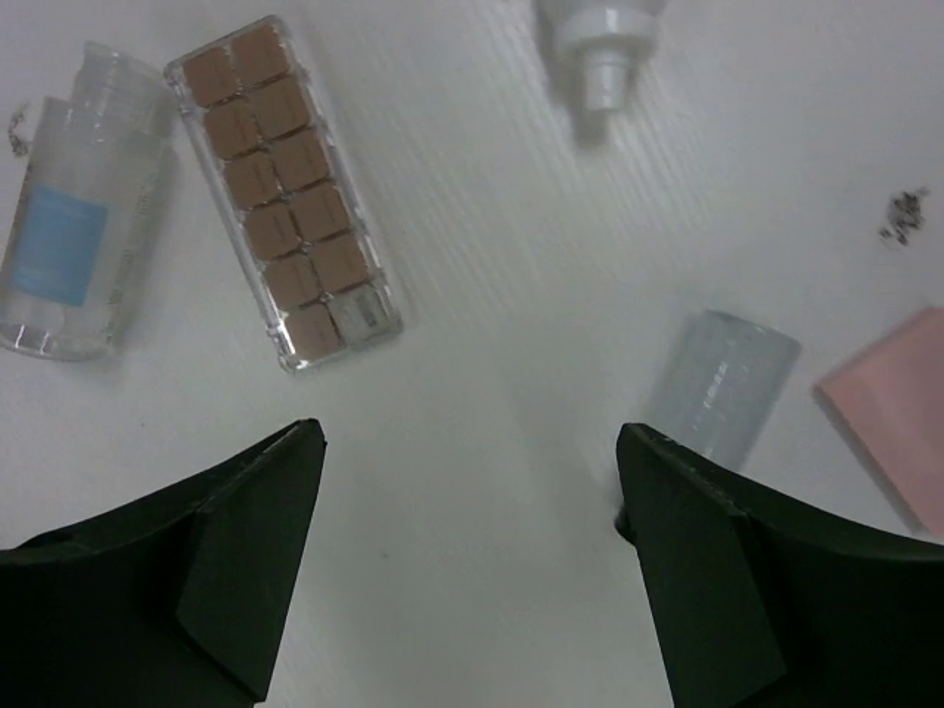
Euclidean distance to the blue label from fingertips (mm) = 167
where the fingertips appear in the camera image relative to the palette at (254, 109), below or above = below
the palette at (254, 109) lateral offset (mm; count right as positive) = -82
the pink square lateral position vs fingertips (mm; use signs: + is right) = 160
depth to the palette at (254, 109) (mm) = 220
